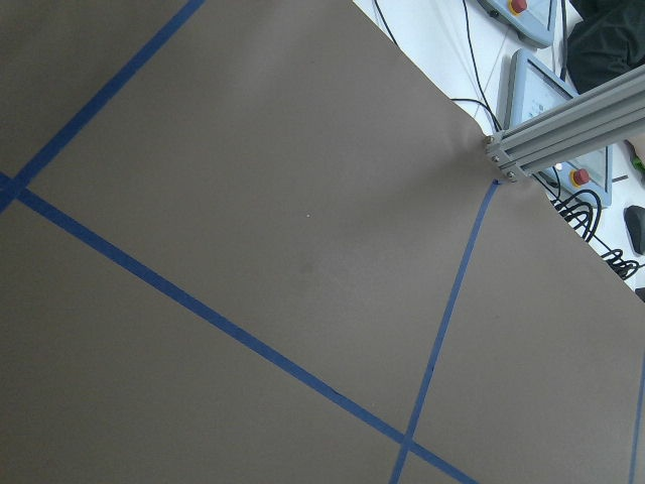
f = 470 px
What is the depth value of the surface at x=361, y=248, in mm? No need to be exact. ~476 millimetres.
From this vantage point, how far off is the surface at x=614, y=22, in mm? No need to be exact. ~955 millimetres.
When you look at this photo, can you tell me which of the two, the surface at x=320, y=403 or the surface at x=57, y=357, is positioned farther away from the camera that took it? The surface at x=320, y=403.
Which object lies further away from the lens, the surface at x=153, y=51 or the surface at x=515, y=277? The surface at x=515, y=277.
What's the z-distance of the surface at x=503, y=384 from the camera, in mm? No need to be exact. ~543 millimetres.
